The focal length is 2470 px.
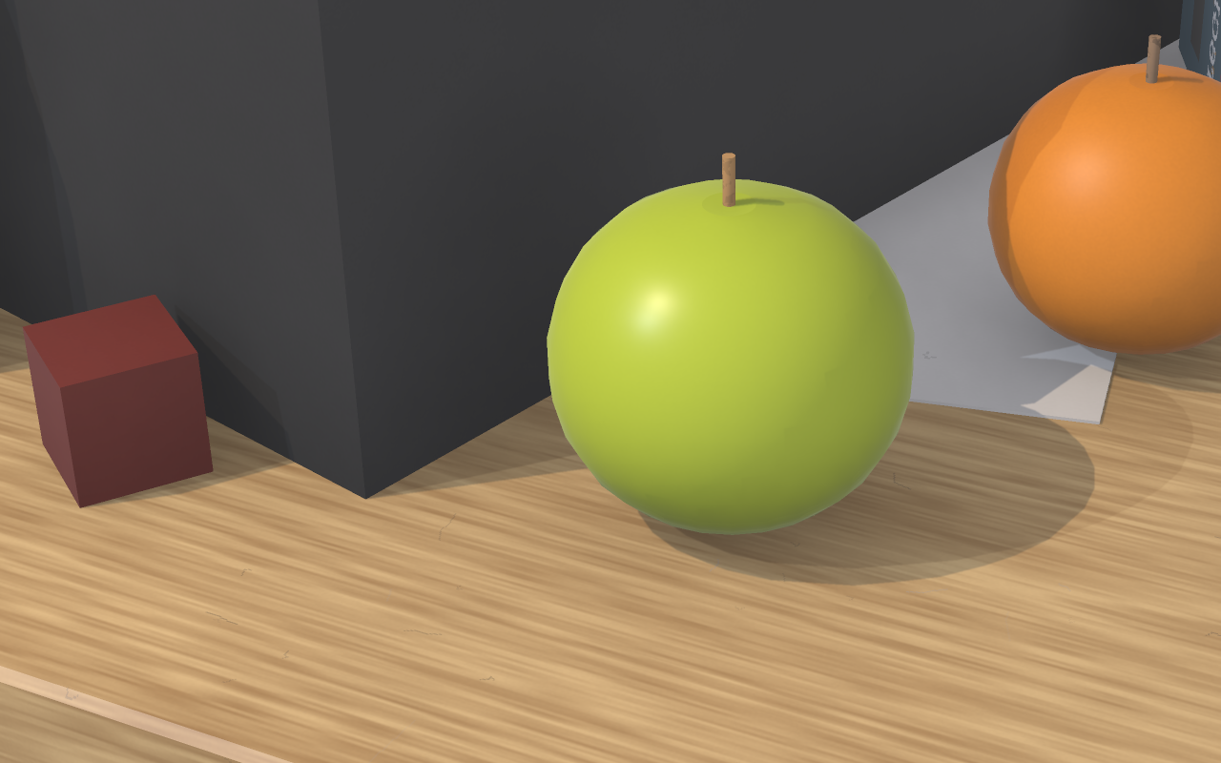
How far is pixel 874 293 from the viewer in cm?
46.8

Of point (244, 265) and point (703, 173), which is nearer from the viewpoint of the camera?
point (244, 265)

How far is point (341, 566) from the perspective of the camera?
0.49 m

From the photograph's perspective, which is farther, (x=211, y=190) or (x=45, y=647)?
(x=211, y=190)

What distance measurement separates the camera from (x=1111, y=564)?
482 millimetres

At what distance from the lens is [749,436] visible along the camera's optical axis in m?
0.46

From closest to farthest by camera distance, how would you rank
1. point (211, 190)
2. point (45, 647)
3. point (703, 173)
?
point (45, 647) → point (211, 190) → point (703, 173)

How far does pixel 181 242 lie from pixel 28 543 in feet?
0.23

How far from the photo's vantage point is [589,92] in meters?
0.52

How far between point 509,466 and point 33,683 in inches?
4.38

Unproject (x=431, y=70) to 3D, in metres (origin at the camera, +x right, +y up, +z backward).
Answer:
(-0.035, 0.061, -0.483)

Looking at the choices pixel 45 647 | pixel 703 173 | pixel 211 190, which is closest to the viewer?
pixel 45 647

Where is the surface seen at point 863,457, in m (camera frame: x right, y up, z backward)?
(0.048, -0.014, -0.472)

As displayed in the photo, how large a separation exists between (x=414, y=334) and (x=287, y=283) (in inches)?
1.09

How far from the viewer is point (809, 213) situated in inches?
18.64

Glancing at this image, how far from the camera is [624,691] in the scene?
17.79 inches

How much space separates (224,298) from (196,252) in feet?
0.04

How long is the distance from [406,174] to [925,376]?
13.0 cm

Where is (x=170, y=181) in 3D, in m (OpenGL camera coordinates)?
(-0.091, 0.042, -0.514)

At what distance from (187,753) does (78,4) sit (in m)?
0.16

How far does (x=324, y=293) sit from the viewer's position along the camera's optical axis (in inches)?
19.33

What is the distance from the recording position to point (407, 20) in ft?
1.55
